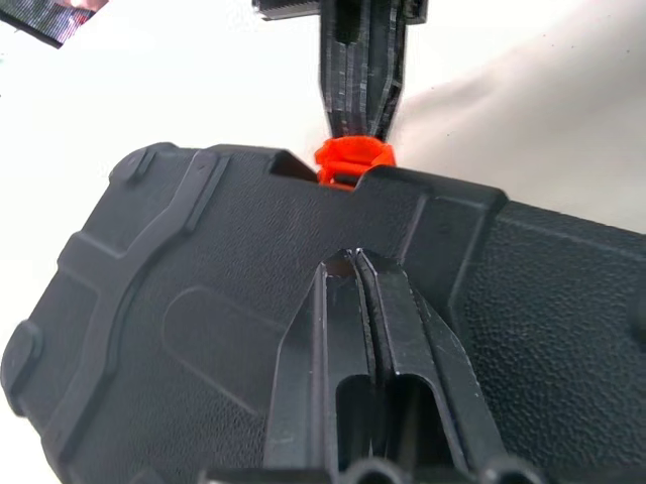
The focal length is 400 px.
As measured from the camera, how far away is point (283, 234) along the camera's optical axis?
0.122 metres

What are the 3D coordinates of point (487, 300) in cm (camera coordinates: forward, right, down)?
(9.4, 3.9, 1.3)

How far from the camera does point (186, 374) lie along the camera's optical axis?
11.4cm

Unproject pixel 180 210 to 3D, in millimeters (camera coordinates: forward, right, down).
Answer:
(140, -50, -12)

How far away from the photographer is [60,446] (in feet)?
0.406

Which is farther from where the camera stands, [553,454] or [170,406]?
[170,406]

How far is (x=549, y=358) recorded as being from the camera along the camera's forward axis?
0.084 meters

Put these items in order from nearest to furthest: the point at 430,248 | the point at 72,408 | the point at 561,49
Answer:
the point at 430,248, the point at 72,408, the point at 561,49

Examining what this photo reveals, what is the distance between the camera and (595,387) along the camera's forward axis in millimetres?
79

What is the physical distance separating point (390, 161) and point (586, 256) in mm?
59

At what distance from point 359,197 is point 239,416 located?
0.221ft

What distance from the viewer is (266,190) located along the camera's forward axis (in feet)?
0.429

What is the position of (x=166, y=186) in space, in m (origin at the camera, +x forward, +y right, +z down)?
(0.150, -0.058, -0.022)

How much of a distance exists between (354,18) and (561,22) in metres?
0.103

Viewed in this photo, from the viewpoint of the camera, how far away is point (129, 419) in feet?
0.380

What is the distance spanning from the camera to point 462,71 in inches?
7.23

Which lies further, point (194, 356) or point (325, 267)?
point (194, 356)

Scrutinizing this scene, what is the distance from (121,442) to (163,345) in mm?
29

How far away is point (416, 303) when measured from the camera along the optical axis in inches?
3.16

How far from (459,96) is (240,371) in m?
0.149

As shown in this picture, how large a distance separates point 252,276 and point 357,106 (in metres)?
0.071

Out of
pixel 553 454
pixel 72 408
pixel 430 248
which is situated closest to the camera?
pixel 553 454
